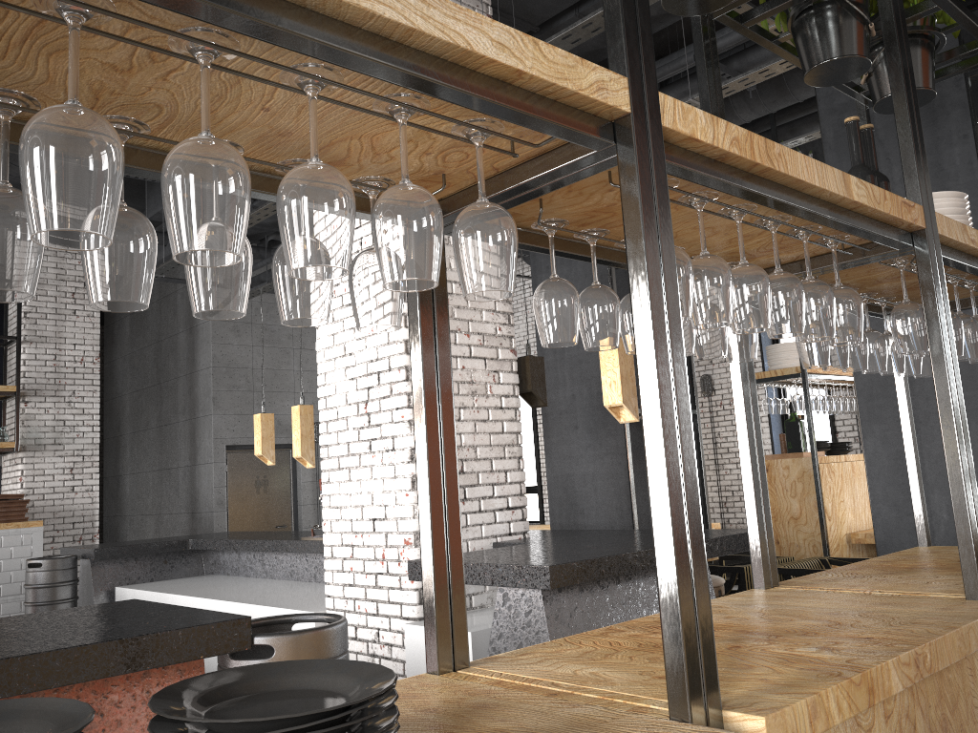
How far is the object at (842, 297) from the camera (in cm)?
210.5
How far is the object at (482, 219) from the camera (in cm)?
130.0
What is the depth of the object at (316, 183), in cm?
110.1
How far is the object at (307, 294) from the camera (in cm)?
140.7
